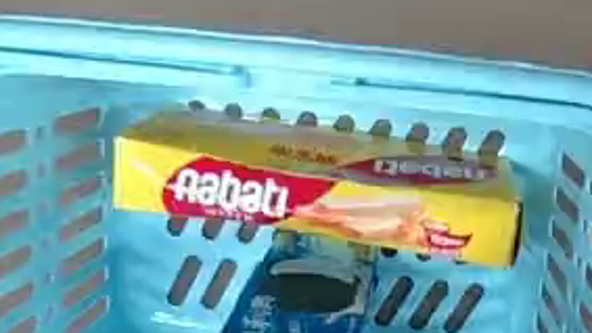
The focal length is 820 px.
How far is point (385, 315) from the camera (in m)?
0.51
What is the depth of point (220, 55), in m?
0.29
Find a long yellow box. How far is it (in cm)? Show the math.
Pixel: (358, 187)
Edges: (116, 152), (519, 213)
Size in pixels = sqrt((519 - 116)^2 + (213 - 152)^2) = 408 px
Real size ≈ 19.6 cm
Depth = focal length * real size / size in pixels = 820 * 19.6 / 408 = 39.4 cm
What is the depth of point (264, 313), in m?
0.38
